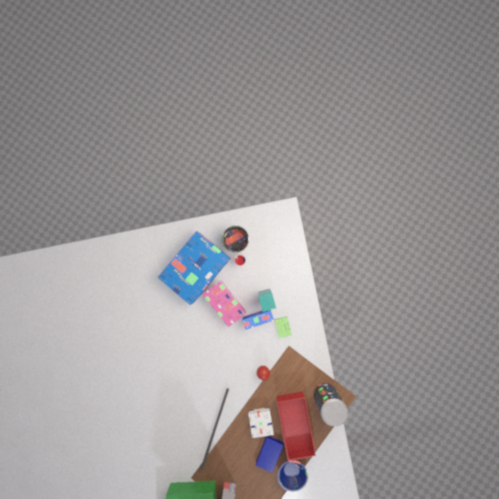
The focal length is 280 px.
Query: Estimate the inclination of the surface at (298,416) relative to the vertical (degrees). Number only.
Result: 90
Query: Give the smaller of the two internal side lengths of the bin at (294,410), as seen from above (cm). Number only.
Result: 7.9
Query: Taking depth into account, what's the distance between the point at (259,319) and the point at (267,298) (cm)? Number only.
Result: 10.4
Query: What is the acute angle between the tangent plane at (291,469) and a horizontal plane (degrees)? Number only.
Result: 2
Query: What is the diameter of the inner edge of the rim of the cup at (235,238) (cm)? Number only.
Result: 7.6
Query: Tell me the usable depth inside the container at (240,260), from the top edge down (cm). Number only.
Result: 3.8
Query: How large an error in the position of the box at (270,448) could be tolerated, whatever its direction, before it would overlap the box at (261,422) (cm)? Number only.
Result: 1.0
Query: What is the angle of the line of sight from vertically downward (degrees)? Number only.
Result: 3
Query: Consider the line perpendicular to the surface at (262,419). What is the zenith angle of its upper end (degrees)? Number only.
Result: 0
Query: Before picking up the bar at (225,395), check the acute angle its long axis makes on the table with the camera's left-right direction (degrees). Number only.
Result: 72
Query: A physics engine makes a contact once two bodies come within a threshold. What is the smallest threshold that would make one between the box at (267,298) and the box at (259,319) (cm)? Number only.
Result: 1.5
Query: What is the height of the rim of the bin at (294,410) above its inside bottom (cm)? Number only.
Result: 3.7
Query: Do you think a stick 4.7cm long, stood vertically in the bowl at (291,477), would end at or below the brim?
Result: no
